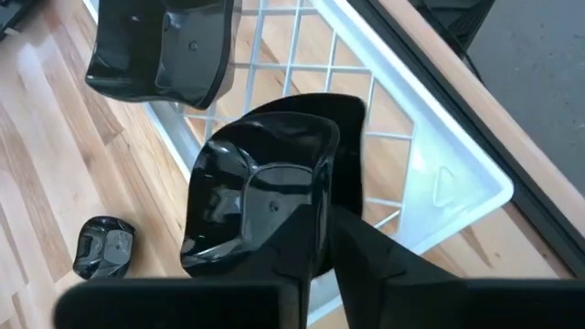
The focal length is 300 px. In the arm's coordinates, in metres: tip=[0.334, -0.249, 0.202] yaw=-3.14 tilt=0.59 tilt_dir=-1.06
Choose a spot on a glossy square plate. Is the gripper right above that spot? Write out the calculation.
Glossy square plate: at (260, 197)
Where the gripper would land: (366, 212)
Offset right in the image ~ -0.025 m
Offset up in the image ~ 0.007 m
Image right, in the arm's axes = (cos(yaw), sin(yaw)) = (cos(-3.14), sin(-3.14)) = (-1.000, -0.002)
Image up, in the arm's axes = (-sin(yaw), cos(yaw)) = (0.002, -1.000)
Move = offset right * image right + offset up * image up = -0.025 * (-1.000, -0.002) + 0.007 * (0.002, -1.000) = (0.025, -0.007) m
New position = tip + move = (0.334, -0.249) + (0.025, -0.007) = (0.359, -0.256) m
Distance to move = sqrt(0.025**2 + (-0.007)**2) = 0.026 m
Lined up (within 0.02 m)? 0.026 >= 0.02, so no
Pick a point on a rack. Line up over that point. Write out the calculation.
Rack: at (430, 197)
Where the gripper would land: (366, 212)
Offset right in the image ~ 0.044 m
Offset up in the image ~ 0.009 m
Image right, in the arm's axes = (cos(yaw), sin(yaw)) = (cos(-3.14), sin(-3.14)) = (-1.000, -0.002)
Image up, in the arm's axes = (-sin(yaw), cos(yaw)) = (0.002, -1.000)
Move = offset right * image right + offset up * image up = 0.044 * (-1.000, -0.002) + 0.009 * (0.002, -1.000) = (-0.044, -0.009) m
New position = tip + move = (0.334, -0.249) + (-0.044, -0.009) = (0.290, -0.258) m
Distance to move = sqrt((-0.044)**2 + (-0.009)**2) = 0.045 m
Lined up already (within 0.02 m)? 0.045 >= 0.02, so no
